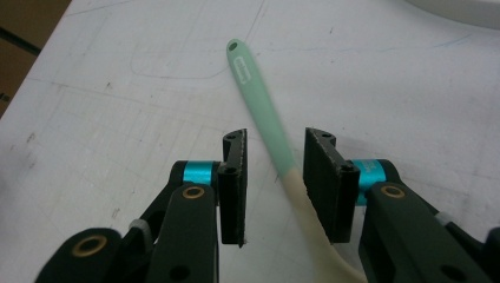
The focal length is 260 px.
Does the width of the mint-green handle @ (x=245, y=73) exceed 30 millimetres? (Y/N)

N

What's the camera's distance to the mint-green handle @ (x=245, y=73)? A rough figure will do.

16 centimetres

